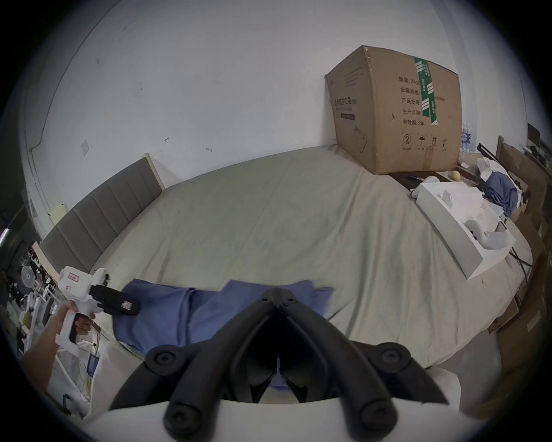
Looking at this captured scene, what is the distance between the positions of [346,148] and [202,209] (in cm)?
84.1

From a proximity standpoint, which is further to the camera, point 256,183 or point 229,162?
point 229,162

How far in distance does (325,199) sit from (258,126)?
83.3 cm

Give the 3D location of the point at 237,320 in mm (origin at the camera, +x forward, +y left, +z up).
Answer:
(67, 18, -47)

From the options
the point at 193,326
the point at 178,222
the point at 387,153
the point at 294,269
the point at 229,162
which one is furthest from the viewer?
the point at 229,162

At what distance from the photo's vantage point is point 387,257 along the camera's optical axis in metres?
0.27

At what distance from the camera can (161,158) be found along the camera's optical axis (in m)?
1.13

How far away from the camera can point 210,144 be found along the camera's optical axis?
1.08 metres

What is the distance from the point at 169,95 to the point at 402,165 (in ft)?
5.04

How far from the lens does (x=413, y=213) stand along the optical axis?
0.34 metres

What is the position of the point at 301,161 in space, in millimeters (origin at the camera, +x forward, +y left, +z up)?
(820, -135, 313)

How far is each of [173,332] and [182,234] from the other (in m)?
0.37

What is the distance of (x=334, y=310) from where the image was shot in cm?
22.3

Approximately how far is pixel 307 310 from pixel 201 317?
0.23m

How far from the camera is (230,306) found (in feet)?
0.76

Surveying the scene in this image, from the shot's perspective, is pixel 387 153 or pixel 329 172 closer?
pixel 387 153

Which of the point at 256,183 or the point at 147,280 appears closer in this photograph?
the point at 147,280

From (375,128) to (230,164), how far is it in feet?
3.35

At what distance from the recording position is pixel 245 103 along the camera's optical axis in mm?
906

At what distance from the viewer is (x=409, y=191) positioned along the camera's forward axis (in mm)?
411

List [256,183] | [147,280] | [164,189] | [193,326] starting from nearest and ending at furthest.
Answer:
[193,326], [147,280], [256,183], [164,189]

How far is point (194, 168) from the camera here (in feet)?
3.94

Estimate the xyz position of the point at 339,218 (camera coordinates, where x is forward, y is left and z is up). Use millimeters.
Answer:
(393, -160, 7)
